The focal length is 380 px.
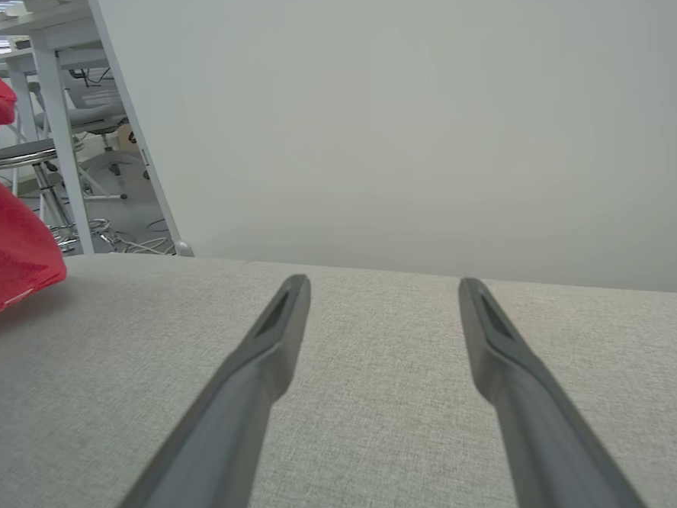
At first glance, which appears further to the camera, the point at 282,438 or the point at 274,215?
the point at 274,215

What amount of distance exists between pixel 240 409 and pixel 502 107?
0.51 meters

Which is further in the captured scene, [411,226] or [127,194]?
[127,194]

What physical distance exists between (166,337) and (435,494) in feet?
0.85

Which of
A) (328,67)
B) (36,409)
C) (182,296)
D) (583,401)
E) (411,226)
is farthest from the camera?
(411,226)

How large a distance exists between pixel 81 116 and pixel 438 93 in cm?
232.1

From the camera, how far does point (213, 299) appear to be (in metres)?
0.40

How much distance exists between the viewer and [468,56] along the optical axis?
0.46 meters

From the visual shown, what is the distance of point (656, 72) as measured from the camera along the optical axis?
378mm

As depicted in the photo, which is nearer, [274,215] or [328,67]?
[328,67]

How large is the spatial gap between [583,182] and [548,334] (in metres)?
0.28

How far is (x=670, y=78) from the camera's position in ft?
1.23

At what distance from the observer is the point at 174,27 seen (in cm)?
62.6

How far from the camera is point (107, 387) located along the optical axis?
29.6 cm

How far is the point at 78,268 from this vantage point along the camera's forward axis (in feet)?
1.78

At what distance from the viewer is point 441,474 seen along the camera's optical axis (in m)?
0.20

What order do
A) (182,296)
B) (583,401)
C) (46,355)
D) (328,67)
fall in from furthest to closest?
(328,67), (182,296), (46,355), (583,401)

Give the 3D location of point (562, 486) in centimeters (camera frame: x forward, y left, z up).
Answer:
(5.3, -3.4, -3.5)

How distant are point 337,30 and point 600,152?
38.7cm

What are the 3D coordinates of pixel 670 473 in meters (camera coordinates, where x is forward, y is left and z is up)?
(0.176, -0.175, -0.116)

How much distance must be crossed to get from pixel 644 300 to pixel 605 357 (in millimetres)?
120

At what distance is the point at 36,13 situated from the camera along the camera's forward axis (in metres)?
0.86

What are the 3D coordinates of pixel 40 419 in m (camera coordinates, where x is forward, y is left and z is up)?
(0.277, 0.213, -0.118)
